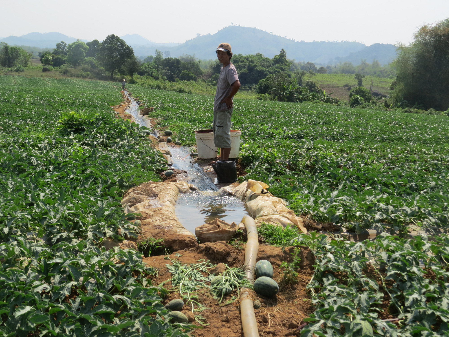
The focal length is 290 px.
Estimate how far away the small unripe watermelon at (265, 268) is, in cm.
280.7
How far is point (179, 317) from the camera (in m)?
2.238
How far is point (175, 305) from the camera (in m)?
2.385
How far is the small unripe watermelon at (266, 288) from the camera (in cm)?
260.5
